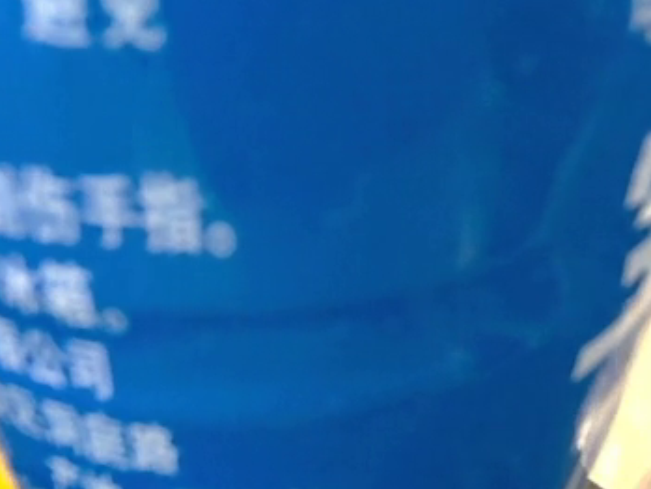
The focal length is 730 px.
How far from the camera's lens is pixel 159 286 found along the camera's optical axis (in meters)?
0.05

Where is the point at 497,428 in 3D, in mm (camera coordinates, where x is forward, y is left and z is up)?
(55, -13, -14)

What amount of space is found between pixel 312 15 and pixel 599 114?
20 mm

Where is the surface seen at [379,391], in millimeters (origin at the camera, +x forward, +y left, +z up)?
(50, -4, -10)

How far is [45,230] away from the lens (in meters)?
0.05

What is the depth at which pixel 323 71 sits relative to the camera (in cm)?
4.1

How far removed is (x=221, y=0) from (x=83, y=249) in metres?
0.02

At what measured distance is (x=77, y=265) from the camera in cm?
4.8

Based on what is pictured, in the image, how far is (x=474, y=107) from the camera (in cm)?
4.3

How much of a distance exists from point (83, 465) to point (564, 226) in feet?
0.13

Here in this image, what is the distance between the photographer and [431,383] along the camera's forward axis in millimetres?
51

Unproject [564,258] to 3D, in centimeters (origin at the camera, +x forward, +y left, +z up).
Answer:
(5.0, -1.7, -0.1)

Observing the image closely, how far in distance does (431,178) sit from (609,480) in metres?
0.42

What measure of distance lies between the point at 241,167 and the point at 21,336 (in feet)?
0.07

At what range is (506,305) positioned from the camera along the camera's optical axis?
1.99 inches

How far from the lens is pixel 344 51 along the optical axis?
4.0 cm

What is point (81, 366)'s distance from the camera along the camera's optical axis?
0.170 feet
